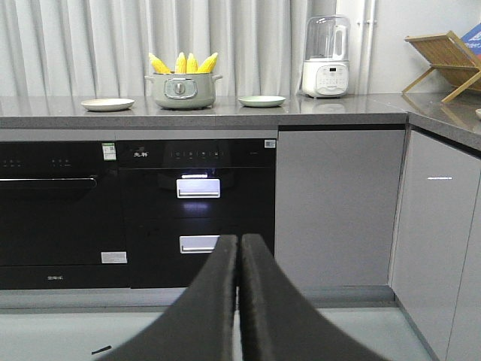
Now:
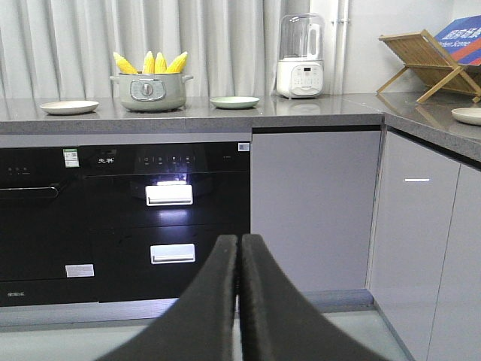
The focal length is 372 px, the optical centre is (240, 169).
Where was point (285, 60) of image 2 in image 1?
[311, 60]
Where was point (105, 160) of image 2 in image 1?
[140, 154]
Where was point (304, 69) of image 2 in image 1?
[330, 69]
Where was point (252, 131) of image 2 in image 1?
[279, 129]
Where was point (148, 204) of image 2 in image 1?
[178, 196]
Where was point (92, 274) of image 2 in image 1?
[125, 261]
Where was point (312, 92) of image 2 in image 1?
[337, 92]
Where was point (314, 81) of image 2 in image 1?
[339, 81]
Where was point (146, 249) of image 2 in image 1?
[175, 239]
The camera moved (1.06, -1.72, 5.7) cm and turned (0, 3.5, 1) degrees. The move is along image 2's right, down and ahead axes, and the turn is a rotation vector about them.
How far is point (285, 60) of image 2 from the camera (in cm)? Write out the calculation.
Match in image 1: (311, 60)
Lens distortion: small
Without the rotation = (311, 60) rotated by (0, -3.5, -1) degrees = (286, 60)
Shift in x = 286 − 285 = 1 px, too small to triangulate
Estimated depth ≈ 163.4 cm
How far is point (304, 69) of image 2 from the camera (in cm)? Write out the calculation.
Match in image 1: (330, 69)
Lens distortion: small
Without the rotation = (330, 69) rotated by (0, -3.5, -1) degrees = (305, 69)
Shift in x = 305 − 304 = 1 px, too small to triangulate
Estimated depth ≈ 161.2 cm
